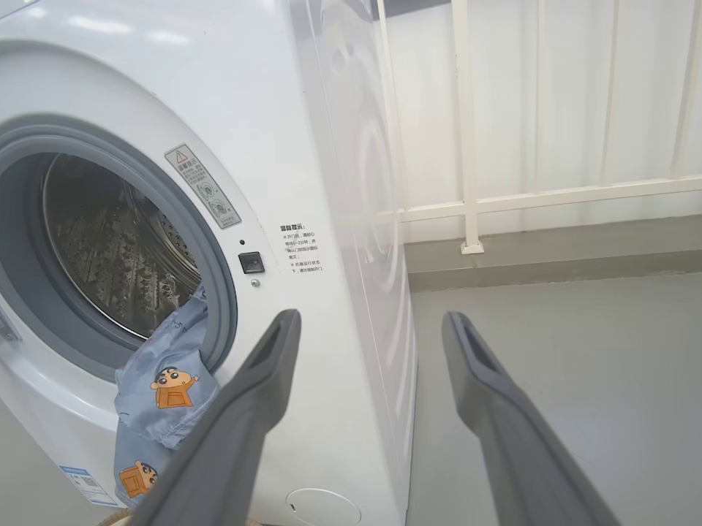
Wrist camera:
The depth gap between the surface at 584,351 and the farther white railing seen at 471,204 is 39.9 cm.
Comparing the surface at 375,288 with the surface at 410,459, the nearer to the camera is the surface at 375,288.
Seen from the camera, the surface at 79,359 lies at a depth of 49.7 cm.
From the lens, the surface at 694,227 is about 105.8 cm away.
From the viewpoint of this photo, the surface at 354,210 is 36.4 cm away.
